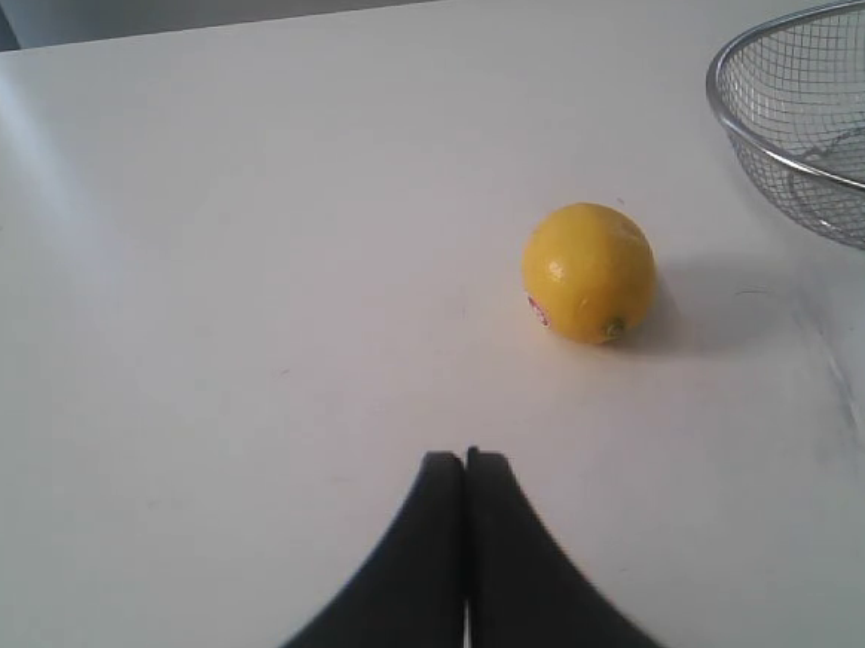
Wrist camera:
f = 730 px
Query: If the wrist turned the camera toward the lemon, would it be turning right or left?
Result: right
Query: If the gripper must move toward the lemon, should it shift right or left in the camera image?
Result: right
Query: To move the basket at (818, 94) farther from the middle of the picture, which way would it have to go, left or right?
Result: right
